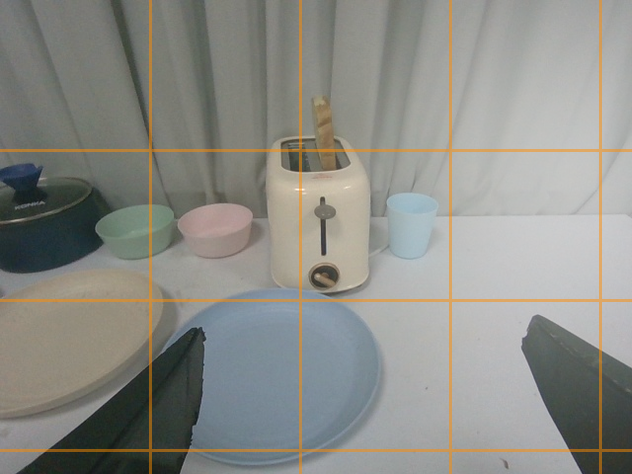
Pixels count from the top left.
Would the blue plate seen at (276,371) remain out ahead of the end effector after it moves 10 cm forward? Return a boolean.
true
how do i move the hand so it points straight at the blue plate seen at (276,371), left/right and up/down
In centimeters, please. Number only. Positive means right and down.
[-5.2, +26.0]
